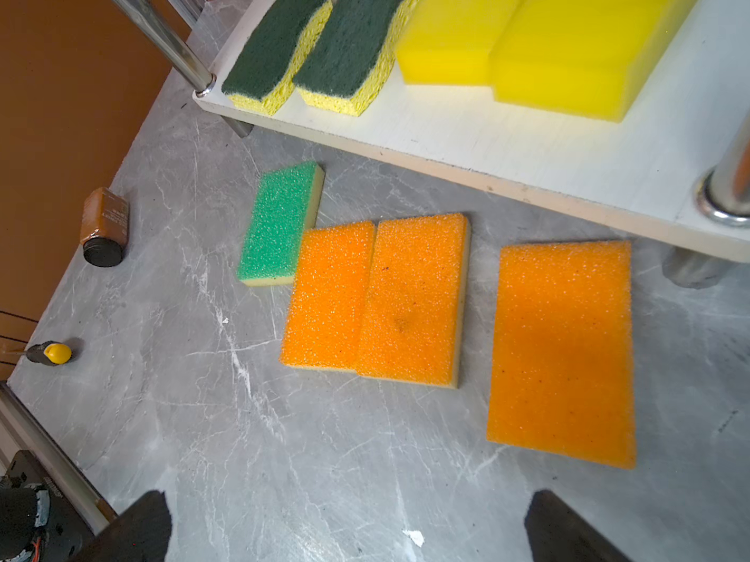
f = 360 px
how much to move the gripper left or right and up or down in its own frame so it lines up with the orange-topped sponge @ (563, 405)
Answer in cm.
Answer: 11.4 right and 4.2 down
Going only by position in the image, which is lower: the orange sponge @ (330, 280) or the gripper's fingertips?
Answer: the gripper's fingertips
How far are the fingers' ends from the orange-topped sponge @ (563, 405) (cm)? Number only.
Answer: 14.8
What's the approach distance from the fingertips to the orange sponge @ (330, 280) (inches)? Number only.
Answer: 8.1
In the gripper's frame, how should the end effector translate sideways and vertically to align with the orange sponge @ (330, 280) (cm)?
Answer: 1.5 left and 2.4 down
